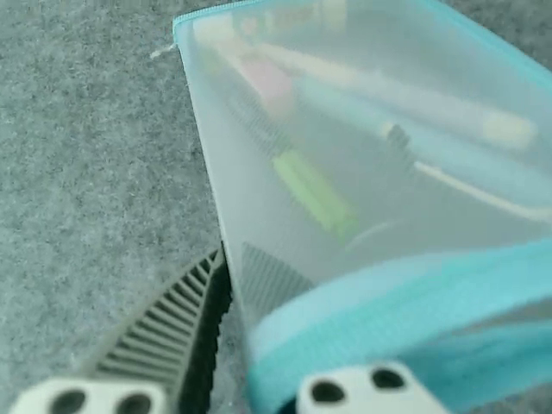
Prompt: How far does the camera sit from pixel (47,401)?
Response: About 7 centimetres from the camera.

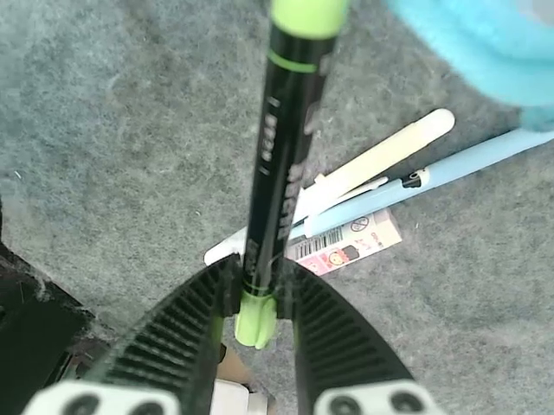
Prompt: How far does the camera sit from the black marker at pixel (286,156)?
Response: About 9 centimetres from the camera.

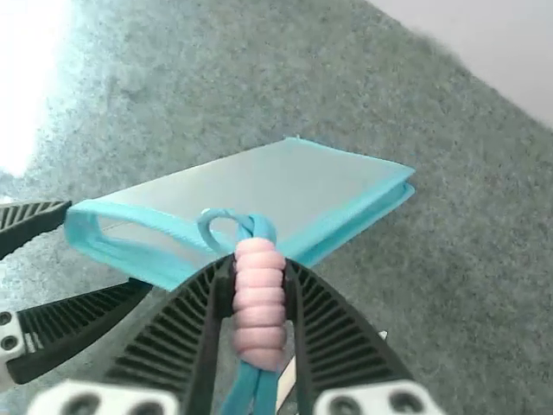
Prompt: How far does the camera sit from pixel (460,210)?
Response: About 36 centimetres from the camera.

